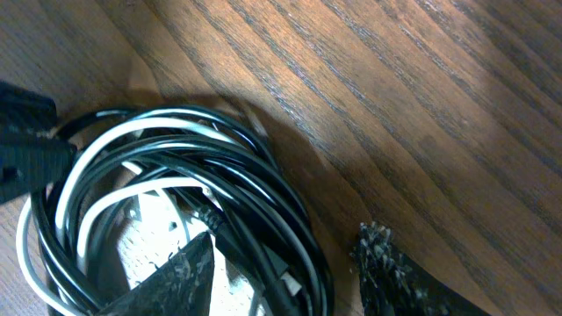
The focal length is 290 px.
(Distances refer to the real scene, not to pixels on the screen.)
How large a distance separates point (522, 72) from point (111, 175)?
14.5 cm

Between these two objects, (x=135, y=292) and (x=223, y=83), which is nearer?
(x=135, y=292)

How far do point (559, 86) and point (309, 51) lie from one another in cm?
7.3

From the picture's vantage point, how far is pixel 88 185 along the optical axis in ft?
0.340

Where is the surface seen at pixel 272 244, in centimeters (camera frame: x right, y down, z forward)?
(-0.2, 2.9, 9.3)

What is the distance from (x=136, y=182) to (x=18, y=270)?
0.088 meters

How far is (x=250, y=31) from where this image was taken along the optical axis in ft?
0.323

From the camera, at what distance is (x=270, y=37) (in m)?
0.097

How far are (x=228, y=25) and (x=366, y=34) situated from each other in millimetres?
47

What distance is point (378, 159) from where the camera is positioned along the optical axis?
0.306 ft

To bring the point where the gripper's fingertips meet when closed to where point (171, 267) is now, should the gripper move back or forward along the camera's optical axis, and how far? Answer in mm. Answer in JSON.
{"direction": "back", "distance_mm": 18}

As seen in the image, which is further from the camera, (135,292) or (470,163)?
(470,163)

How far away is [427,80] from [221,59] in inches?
2.71

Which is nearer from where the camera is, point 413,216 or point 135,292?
point 135,292

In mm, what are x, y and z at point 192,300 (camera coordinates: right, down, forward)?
(-26, 44, 86)

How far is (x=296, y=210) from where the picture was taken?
0.094 metres

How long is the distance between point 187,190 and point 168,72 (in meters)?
0.045

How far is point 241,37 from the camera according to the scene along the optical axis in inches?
3.91

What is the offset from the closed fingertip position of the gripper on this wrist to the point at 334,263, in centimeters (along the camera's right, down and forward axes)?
(2.0, 0.3, 0.5)

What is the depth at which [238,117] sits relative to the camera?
10.2cm

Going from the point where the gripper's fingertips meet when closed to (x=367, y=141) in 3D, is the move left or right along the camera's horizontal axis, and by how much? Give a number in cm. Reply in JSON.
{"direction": "right", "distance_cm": 2.9}

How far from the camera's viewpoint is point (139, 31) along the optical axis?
0.108m

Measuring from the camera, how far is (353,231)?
0.097m

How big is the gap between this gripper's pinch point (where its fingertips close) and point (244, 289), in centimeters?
2.4

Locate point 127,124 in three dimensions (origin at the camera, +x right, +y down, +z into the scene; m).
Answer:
(-0.051, -0.011, 0.096)
